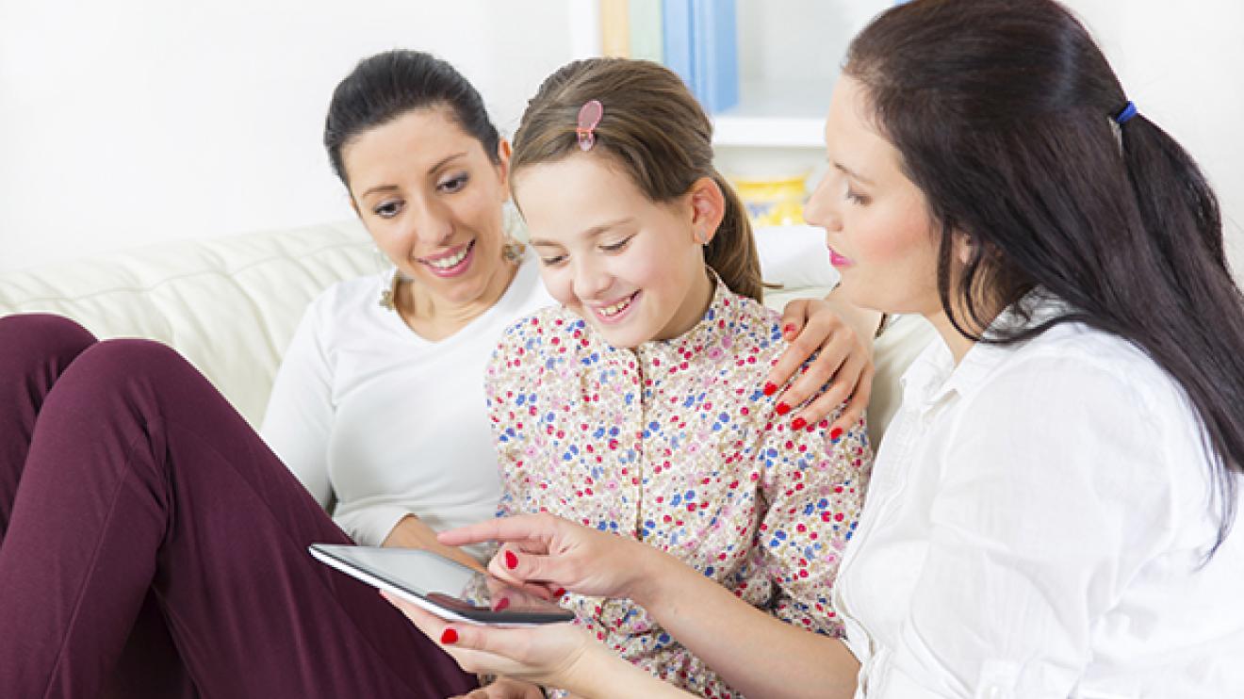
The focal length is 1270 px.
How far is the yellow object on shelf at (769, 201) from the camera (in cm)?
261.5
